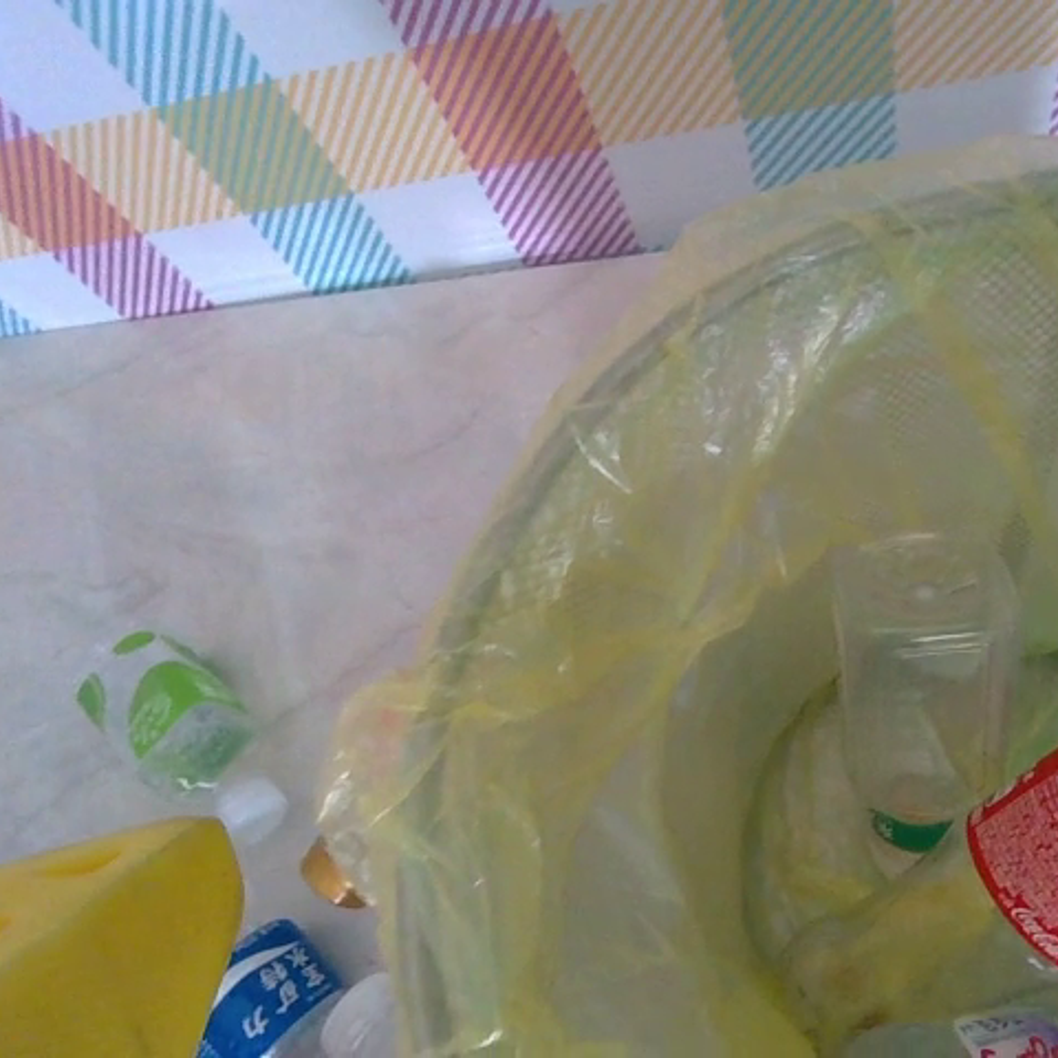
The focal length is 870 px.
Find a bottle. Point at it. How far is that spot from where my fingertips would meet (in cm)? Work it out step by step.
Where the fingertips would meet: pixel (667, 858), depth: about 9.3 cm
Bottle: pixel (175, 721), depth: about 46.2 cm
Forward = object depth - fingertip depth = 46.2 - 9.3 = 36.9 cm
Right of the fingertips: about -25.8 cm
Down from the fingertips: about 6.7 cm
Total distance = sqrt(forward^2 + right^2 + down^2) = sqrt(36.9^2 + (-25.8)^2 + 6.7^2) = 45.5 cm
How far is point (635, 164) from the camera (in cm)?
54.3
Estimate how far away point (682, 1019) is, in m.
0.227
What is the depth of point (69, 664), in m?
0.571
